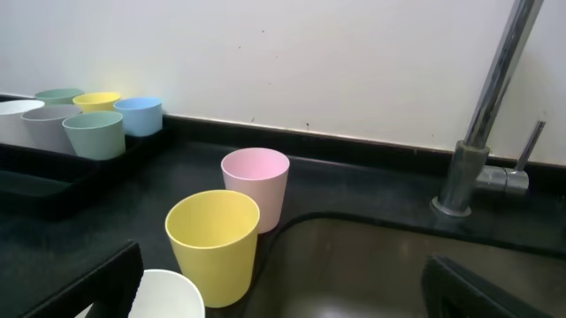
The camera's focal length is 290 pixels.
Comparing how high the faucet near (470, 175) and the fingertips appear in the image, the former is higher.
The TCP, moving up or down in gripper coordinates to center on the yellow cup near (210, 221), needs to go 11.2 cm down.
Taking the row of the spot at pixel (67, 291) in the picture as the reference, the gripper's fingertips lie above it.
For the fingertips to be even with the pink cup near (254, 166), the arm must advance 24.2 cm.
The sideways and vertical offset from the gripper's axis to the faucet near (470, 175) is 22.7 cm right and 10.8 cm down.
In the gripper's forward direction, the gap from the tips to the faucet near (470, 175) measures 23.4 cm.
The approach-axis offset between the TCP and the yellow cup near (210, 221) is 14.7 cm.
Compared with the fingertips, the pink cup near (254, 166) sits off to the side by 3.9 cm left.
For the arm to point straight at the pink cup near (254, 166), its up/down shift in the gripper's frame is 10.3 cm down.
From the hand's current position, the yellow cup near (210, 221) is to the left.
